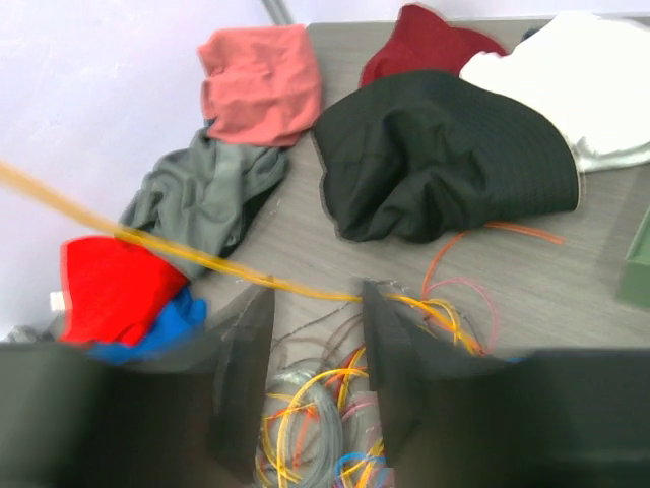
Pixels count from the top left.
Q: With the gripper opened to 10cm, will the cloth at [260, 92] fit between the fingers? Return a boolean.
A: False
